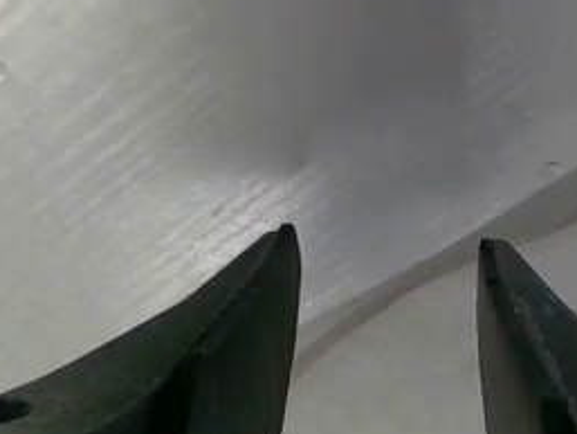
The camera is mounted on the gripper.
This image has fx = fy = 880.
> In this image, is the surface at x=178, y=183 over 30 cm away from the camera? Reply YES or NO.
NO.
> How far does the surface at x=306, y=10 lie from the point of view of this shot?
It's about 15.2 cm away.
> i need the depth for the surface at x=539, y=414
Looks like 7.6 cm.
